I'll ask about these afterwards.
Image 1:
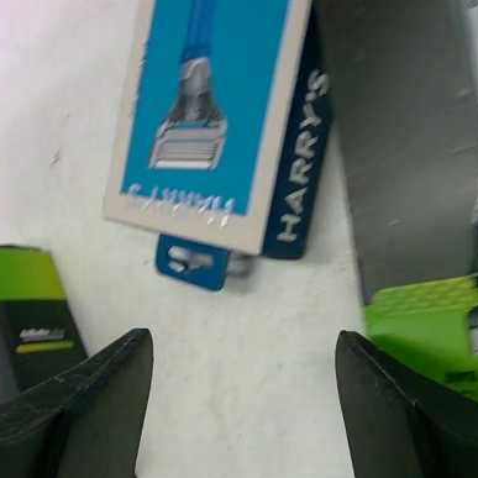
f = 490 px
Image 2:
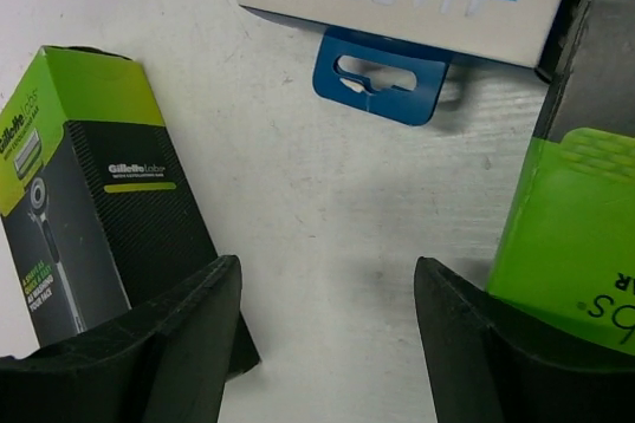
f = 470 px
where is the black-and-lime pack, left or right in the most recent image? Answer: Left
